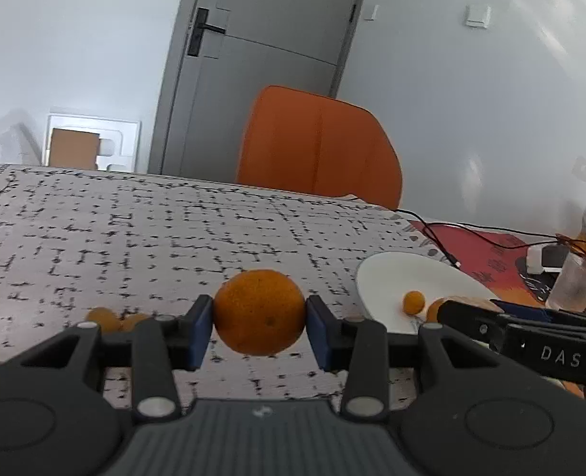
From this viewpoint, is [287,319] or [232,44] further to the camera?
[232,44]

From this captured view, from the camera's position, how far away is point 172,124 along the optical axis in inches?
61.79

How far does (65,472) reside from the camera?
0.123 feet

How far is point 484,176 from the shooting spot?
981 mm

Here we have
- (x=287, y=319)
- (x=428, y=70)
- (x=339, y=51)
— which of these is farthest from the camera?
(x=339, y=51)

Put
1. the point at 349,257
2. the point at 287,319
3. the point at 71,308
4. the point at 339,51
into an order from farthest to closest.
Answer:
the point at 339,51, the point at 349,257, the point at 71,308, the point at 287,319

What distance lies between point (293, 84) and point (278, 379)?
5.535ft

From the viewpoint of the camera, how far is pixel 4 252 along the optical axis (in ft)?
0.803

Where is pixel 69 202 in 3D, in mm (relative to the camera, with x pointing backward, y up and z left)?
(-354, 39, 259)

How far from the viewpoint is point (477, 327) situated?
0.562ft

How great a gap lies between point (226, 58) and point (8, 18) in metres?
1.112

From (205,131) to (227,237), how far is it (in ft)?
4.578

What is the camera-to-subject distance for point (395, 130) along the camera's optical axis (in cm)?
136.7

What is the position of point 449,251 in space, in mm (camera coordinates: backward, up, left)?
(-589, -26, -278)

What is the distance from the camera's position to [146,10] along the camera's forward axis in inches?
49.31

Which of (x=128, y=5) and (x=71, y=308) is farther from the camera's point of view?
(x=128, y=5)

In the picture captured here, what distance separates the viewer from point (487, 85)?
94.6 centimetres

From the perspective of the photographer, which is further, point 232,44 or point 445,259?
point 232,44

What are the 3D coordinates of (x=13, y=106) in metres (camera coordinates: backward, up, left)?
(-1.206, 0.612, 1.312)

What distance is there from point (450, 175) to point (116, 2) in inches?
61.06

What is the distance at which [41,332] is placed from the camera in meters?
0.197

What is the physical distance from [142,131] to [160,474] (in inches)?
68.18

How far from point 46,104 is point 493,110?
1.828 m
